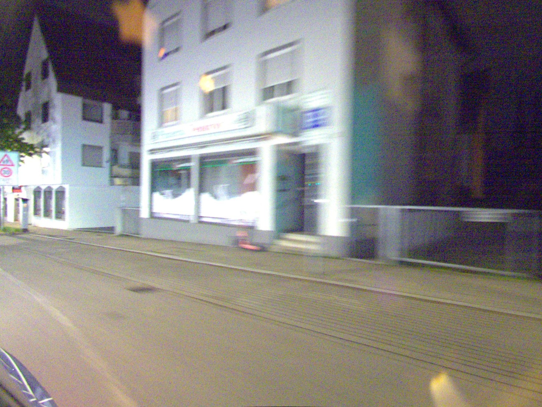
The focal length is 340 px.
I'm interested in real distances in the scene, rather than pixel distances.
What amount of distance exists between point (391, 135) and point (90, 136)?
1966 centimetres

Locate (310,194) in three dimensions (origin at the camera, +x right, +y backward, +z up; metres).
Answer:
(1.28, -10.93, 0.29)

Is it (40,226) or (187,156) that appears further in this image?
(40,226)

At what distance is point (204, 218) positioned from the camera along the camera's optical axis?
12831 mm

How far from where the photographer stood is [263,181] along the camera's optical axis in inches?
417

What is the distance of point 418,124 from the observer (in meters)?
12.6

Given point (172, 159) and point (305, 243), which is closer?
point (305, 243)

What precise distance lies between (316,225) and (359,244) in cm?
355

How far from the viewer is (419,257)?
8.74 meters

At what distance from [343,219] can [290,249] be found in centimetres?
192

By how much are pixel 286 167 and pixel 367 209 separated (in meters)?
2.84

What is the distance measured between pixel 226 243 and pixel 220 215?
1069mm

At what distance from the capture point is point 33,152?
22938mm

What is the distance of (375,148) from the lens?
392 inches

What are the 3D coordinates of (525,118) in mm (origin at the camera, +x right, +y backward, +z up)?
(38522, -49311, 12494)

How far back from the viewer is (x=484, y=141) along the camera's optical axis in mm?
34230

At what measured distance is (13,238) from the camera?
18.6m

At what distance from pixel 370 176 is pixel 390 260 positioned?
2.42 meters

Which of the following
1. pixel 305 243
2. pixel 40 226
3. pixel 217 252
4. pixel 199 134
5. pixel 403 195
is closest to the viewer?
pixel 305 243

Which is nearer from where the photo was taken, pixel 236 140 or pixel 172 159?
pixel 236 140

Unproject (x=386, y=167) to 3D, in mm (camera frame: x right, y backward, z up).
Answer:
(3673, -10596, 1121)

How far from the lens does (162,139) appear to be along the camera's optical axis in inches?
561

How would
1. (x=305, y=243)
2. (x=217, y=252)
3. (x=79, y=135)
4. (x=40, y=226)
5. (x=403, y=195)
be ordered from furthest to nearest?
(x=40, y=226) → (x=79, y=135) → (x=403, y=195) → (x=217, y=252) → (x=305, y=243)
